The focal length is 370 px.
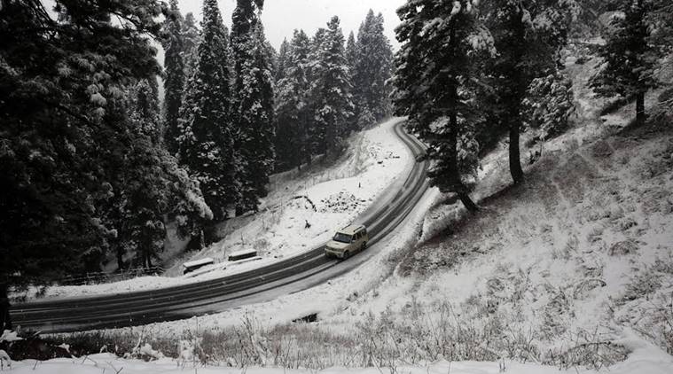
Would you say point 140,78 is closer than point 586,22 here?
Yes

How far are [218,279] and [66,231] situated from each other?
53.2 feet

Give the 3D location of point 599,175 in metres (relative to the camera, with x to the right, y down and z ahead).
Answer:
(9.65, -0.41, 13.43)

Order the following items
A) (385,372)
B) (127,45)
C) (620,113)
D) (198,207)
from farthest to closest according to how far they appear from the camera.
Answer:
(620,113) → (198,207) → (127,45) → (385,372)

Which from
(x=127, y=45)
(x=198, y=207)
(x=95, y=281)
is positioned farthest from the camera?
(x=95, y=281)

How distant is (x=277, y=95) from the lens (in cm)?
5344

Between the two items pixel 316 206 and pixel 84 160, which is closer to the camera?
pixel 84 160

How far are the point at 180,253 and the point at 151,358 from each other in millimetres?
36154

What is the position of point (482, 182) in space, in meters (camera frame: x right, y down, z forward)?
(9.07, -0.30, 22.73)

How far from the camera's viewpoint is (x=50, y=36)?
21.6ft

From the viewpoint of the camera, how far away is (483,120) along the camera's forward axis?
51.0 feet

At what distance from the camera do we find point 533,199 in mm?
14672

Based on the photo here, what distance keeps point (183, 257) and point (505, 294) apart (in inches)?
1243

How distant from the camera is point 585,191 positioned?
1294cm

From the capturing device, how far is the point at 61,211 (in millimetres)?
7230

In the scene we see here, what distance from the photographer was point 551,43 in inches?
591

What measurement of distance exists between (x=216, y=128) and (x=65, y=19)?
27990mm

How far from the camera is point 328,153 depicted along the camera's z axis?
54906 mm

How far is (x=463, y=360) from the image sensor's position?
14.8 ft

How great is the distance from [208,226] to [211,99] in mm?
11871

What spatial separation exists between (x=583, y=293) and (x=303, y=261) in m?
17.9

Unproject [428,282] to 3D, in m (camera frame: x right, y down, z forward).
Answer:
(3.36, 3.47, 13.35)

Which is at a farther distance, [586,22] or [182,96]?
[182,96]
